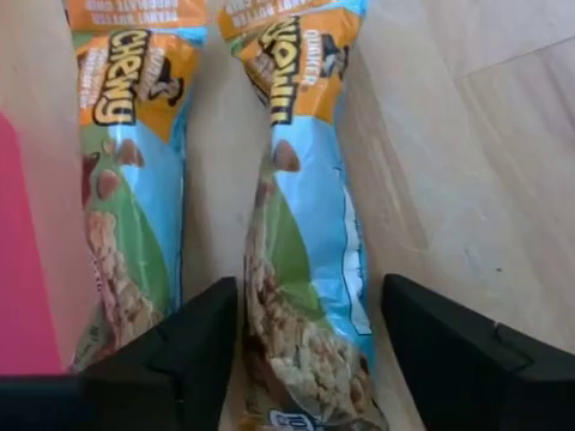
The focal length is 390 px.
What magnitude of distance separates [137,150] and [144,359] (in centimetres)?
5.3

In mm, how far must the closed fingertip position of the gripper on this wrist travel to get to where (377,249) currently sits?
22

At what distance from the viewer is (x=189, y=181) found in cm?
11.8

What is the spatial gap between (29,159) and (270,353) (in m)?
0.102

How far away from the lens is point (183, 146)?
114mm

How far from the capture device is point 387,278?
0.346ft

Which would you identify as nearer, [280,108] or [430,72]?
[280,108]

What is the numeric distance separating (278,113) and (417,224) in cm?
5.2

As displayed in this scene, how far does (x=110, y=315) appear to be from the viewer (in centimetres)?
8.3

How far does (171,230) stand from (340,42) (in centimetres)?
6.2

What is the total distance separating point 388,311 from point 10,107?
137 millimetres

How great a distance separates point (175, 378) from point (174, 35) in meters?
0.087

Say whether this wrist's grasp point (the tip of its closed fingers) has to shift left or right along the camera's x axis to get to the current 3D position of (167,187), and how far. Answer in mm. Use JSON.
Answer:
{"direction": "left", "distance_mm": 37}

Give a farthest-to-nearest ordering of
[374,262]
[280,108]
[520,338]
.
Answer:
[374,262]
[280,108]
[520,338]

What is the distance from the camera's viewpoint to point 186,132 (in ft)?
0.387

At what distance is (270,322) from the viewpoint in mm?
83

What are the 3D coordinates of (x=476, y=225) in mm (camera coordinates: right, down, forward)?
(53, 3, 110)

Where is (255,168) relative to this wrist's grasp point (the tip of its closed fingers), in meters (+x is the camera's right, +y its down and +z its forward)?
(-0.015, -0.034, 0.007)

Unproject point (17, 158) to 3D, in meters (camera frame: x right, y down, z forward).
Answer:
(-0.087, -0.018, 0.121)

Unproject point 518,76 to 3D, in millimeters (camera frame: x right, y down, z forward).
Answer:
(67, -41, 116)

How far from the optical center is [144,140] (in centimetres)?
9.5

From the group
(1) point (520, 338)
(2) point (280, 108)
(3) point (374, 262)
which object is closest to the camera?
(1) point (520, 338)

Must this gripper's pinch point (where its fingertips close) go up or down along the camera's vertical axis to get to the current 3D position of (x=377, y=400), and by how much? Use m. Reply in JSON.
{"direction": "down", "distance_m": 0.030}

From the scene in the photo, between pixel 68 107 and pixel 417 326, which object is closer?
pixel 417 326

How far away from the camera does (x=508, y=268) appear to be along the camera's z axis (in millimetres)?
108

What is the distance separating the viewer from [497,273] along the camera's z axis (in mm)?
108

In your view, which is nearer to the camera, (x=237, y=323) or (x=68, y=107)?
(x=237, y=323)
